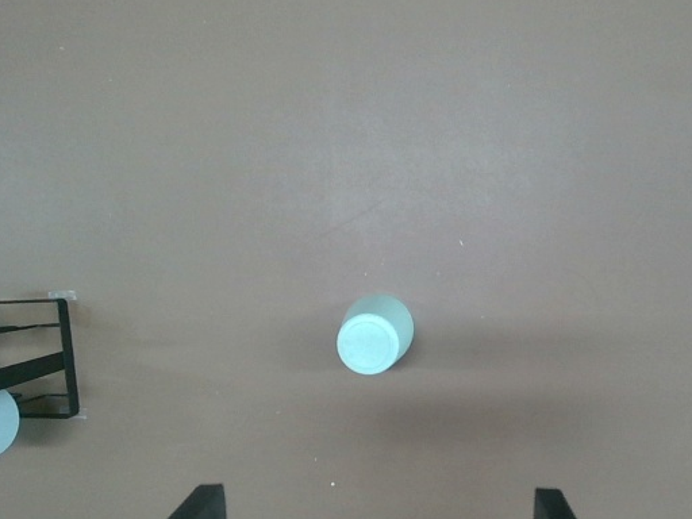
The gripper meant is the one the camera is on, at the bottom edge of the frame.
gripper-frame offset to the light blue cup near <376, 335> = 3 cm left / 0 cm up / 31 cm forward
